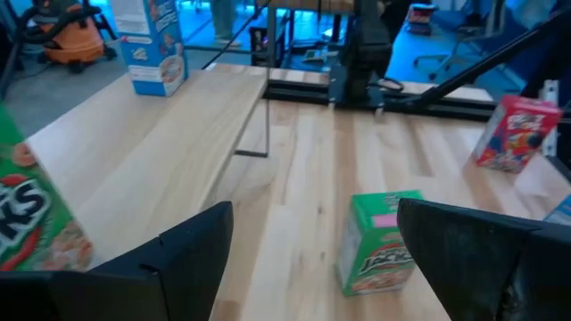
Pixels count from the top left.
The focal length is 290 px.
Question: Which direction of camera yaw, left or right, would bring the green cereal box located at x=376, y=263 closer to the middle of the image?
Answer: right

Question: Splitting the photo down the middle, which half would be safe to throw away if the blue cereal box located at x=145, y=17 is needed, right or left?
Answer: right

